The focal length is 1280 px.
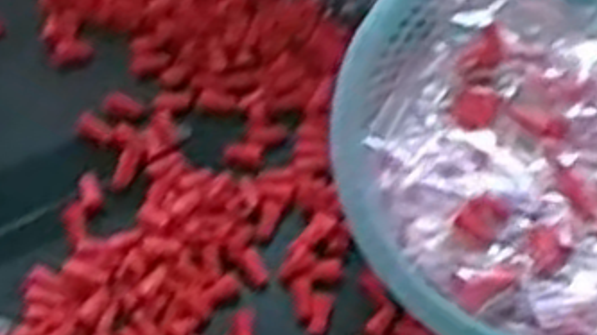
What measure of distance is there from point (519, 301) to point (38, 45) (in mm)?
358

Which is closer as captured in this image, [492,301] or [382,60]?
[492,301]

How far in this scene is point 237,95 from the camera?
2.638ft

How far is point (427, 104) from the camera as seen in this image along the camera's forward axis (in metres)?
0.734

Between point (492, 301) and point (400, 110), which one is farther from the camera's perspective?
point (400, 110)

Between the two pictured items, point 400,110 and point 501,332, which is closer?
point 501,332

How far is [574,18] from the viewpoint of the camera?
29.66 inches

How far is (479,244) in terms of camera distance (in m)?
0.682

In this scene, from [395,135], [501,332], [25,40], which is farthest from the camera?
[25,40]

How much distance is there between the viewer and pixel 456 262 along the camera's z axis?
0.683 metres

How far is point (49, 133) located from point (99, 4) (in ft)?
0.299

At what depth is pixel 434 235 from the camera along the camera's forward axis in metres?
0.686

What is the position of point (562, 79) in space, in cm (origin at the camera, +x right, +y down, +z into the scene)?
(15.0, -5.0, 72.0)

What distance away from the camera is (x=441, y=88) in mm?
738

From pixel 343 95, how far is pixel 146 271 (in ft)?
0.525

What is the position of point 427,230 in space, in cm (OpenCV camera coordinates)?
(6.9, 3.4, 68.7)

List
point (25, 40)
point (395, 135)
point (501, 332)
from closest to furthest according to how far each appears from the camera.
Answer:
point (501, 332), point (395, 135), point (25, 40)

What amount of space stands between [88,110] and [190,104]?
0.208ft

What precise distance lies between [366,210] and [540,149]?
0.333 feet

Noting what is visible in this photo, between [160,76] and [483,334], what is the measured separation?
27.8 cm

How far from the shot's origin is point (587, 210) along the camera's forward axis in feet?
2.249

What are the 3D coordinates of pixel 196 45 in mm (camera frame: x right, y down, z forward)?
(-64, -77, 814)

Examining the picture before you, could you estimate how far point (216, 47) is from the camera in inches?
31.94
